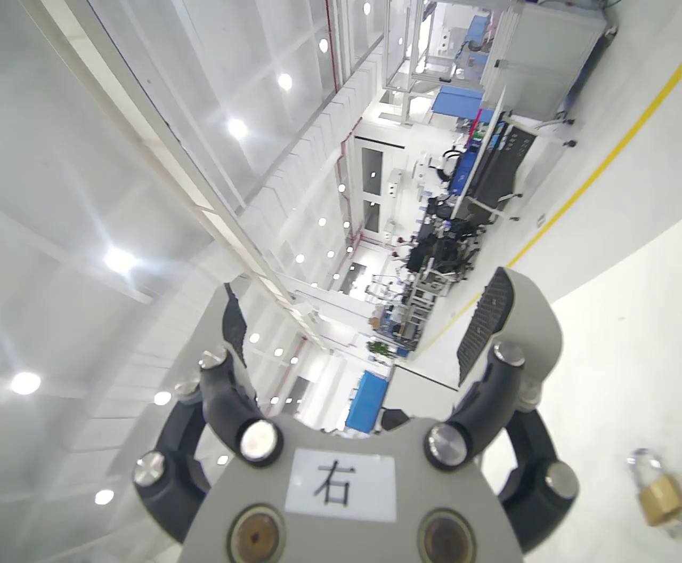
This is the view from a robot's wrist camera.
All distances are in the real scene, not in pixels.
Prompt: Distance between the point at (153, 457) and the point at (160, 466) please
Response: Approx. 0.4 centimeters

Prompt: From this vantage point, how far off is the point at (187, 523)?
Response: Approx. 6.2 centimeters

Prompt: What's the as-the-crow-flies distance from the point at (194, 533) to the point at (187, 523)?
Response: Approx. 0.7 centimeters

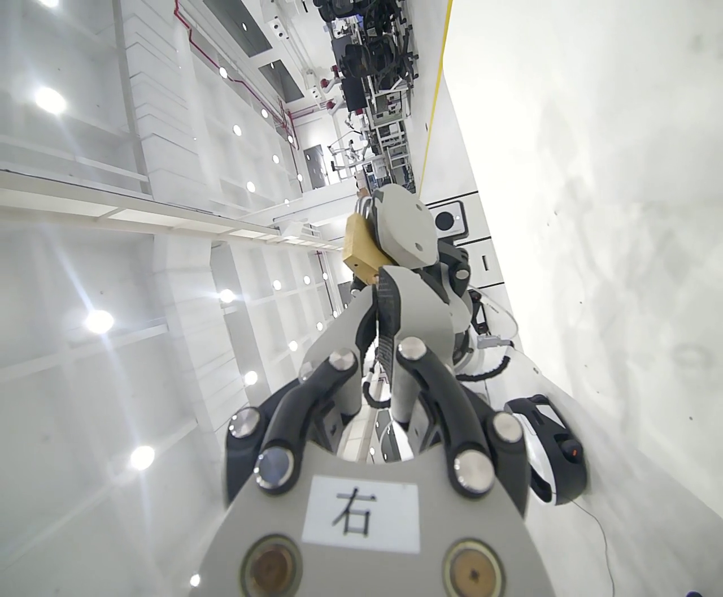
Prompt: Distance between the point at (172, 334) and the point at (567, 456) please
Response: Approx. 436.8 centimeters

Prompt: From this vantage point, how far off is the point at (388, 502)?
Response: Approx. 6.1 centimeters

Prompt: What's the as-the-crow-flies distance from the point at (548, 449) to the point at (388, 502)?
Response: Approx. 199.3 centimeters

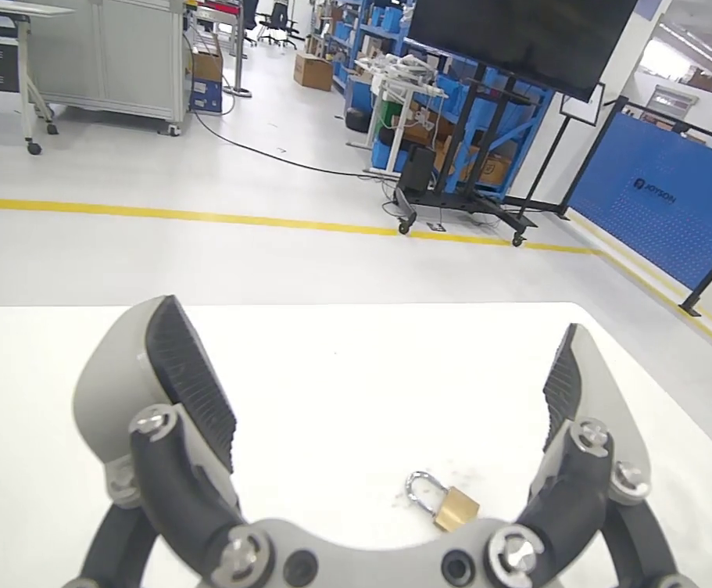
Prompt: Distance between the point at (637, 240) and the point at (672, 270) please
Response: Approx. 38.6 centimeters

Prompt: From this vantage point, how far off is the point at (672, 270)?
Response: Approx. 272.5 centimeters

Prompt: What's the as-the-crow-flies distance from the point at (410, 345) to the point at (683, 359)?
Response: Approx. 239.1 centimeters

